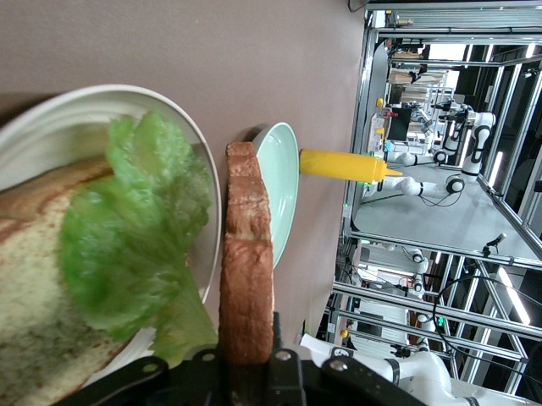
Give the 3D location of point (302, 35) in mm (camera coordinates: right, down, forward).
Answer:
(48, -280, 535)

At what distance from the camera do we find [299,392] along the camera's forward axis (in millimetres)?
91

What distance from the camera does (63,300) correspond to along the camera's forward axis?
0.161m

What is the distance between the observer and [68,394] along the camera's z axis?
0.560ft

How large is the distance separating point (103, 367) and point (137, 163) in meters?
0.123

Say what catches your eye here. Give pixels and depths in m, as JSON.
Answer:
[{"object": "ruffled lettuce leaf", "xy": [135, 245], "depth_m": 0.174}, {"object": "bottom bread slice", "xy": [34, 288], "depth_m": 0.147}]

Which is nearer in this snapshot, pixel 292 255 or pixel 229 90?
pixel 229 90

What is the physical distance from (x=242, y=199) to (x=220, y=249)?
22.1 centimetres

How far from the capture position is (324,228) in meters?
1.091

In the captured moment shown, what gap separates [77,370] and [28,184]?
0.332 feet

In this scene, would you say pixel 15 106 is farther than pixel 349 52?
No

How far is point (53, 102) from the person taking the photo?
15.2cm

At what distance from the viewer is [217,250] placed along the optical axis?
1.000 ft

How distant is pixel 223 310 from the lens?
0.380 feet

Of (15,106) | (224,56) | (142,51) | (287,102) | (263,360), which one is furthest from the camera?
(287,102)

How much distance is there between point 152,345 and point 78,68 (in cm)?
16.0

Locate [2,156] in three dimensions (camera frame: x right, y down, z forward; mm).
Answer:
(-114, -21, 137)

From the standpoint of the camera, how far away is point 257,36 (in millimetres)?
375
